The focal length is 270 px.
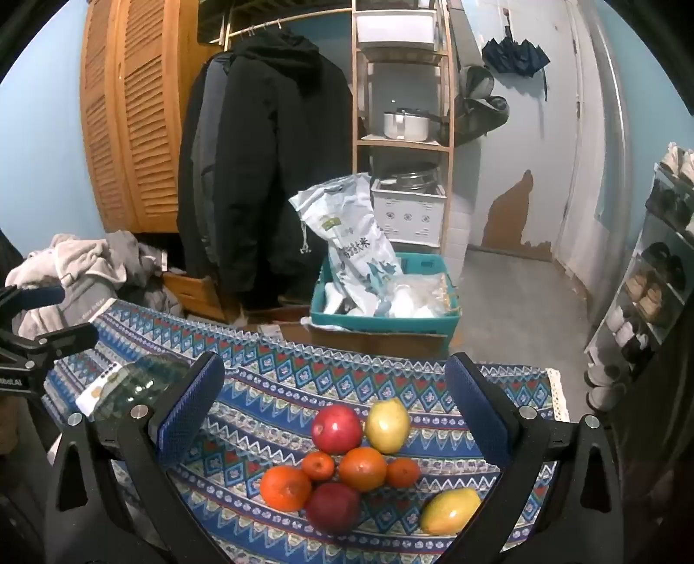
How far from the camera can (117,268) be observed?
0.695m

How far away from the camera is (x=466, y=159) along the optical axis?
90.1cm

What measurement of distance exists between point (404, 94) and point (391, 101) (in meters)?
0.060

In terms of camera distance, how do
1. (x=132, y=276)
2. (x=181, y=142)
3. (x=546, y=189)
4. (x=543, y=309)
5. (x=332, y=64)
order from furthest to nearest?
(x=546, y=189) → (x=543, y=309) → (x=132, y=276) → (x=332, y=64) → (x=181, y=142)

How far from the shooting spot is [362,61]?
0.747m

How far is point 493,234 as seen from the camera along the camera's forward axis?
4.863 feet

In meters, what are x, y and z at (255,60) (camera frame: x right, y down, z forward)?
(-0.211, -0.581, 0.506)

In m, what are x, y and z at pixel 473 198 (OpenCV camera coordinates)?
(0.576, -0.347, 0.981)

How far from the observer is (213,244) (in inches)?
27.98

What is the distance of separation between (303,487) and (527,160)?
1.758 m

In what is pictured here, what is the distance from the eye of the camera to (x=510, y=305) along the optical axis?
3.665 feet

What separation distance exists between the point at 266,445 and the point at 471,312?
1060mm

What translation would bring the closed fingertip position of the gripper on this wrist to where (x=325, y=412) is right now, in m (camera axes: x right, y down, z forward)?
(-0.014, 0.142, 0.202)

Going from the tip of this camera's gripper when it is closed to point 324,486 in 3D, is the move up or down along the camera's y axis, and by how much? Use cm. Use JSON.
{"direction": "down", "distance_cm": 21.1}

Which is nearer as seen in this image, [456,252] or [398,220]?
[398,220]

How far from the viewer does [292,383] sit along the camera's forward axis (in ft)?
1.411

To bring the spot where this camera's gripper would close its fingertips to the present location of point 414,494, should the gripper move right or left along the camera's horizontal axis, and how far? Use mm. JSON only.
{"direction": "right", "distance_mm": 107}

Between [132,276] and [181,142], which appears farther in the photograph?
[132,276]

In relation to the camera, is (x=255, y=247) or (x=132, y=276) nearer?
(x=255, y=247)

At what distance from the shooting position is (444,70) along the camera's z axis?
0.694 m

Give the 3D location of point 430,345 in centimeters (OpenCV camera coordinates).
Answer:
(23.0, 15.9, 61.3)

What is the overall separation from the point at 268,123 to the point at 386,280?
1.629 feet

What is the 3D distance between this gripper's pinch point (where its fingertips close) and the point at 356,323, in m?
0.477

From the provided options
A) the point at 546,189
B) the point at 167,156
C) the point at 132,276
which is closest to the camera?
the point at 167,156

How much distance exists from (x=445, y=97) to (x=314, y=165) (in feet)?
1.965

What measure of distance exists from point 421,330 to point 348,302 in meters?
0.210

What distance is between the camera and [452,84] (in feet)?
1.830
